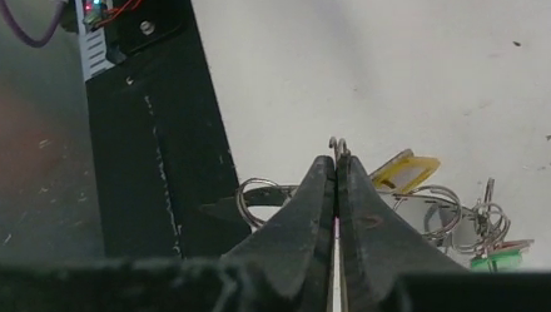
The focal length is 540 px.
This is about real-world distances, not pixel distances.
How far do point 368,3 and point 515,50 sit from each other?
0.133m

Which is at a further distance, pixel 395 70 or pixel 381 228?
pixel 395 70

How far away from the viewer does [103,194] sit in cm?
49.9

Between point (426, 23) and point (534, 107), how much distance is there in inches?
4.46

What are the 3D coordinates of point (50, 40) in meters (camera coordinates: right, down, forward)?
(-0.234, -0.123, 0.592)

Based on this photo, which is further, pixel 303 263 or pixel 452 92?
pixel 452 92

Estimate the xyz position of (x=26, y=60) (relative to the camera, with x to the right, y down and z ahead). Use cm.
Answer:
(-25.8, -10.2, 59.4)

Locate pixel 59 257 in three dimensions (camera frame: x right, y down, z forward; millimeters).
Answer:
(-181, 84, 495)

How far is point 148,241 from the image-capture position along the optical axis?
0.466 m

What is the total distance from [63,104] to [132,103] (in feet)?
0.263

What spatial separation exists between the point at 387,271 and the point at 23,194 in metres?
0.522

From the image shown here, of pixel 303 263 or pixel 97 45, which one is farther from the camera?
pixel 97 45

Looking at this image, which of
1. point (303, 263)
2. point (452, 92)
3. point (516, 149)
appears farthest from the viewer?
point (452, 92)

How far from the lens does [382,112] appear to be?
0.422 metres

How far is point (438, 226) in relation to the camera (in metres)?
0.374

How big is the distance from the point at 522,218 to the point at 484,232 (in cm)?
2.8

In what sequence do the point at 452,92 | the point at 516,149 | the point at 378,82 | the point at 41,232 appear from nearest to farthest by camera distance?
the point at 516,149 < the point at 452,92 < the point at 378,82 < the point at 41,232

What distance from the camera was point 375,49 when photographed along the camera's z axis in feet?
1.451

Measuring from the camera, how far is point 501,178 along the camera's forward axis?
371mm

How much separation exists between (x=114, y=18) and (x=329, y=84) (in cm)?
25.0

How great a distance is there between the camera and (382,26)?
1.464ft

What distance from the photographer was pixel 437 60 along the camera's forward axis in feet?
1.369

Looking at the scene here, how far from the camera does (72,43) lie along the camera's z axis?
22.77 inches
